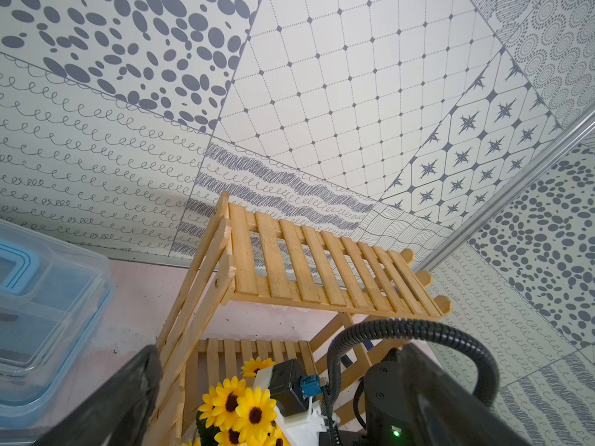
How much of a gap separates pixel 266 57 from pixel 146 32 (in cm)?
15.4

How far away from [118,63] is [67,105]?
89 mm

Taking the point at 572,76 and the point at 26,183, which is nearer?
the point at 26,183

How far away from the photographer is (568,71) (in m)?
0.549

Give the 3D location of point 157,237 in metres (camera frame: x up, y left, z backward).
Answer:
(-0.026, 0.281, -0.480)

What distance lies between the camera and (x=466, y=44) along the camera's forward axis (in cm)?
43.8

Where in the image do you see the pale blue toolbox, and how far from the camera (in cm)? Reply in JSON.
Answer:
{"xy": [15, 293], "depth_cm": 22.9}

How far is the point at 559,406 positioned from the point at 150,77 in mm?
1017

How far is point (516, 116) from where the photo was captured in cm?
59.0

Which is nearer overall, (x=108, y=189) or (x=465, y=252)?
(x=108, y=189)

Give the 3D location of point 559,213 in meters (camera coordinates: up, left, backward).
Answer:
(0.022, -0.648, -0.673)

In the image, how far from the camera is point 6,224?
10.19 inches

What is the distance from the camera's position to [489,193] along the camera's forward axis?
75.8 centimetres

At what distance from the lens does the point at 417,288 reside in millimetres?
304

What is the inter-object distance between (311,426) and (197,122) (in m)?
0.385

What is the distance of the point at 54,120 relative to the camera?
0.309m

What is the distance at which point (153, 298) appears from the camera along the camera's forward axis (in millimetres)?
424

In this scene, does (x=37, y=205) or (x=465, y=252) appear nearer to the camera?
(x=37, y=205)
